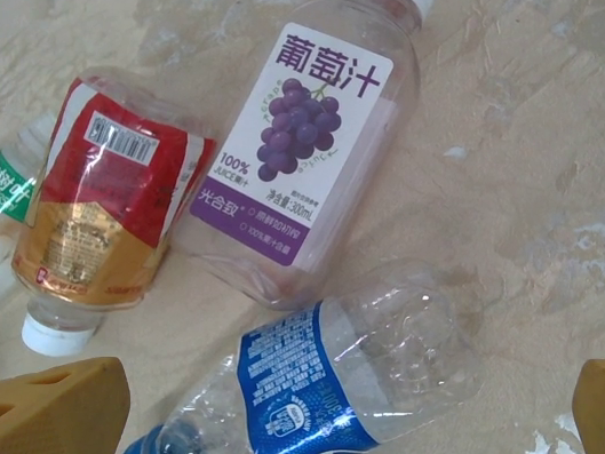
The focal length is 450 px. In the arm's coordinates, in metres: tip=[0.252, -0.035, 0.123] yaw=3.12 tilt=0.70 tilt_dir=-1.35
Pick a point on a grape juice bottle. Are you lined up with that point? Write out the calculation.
Grape juice bottle: pixel (335, 88)
Going straight down, the gripper lands at: (390, 352)
Gap right in the picture ≈ -0.020 m
Gap up in the picture ≈ 0.103 m
Picture right, in the arm's axes = (cos(yaw), sin(yaw)) = (cos(3.12), sin(3.12)) = (-1.000, 0.022)
Picture up, in the arm's axes = (-sin(yaw), cos(yaw)) = (-0.022, -1.000)
Move = gap right × picture right + gap up × picture up = -0.020 × (-1.000, 0.022) + 0.103 × (-0.022, -1.000) = (0.018, -0.103) m
Goal = tip + move = (0.252, -0.035) + (0.018, -0.103) = (0.270, -0.138) m
Length of the move = √(0.018² + (-0.103)²) = 0.105 m
Lined up (within 0.02 m)? 0.105 ≥ 0.02, so no
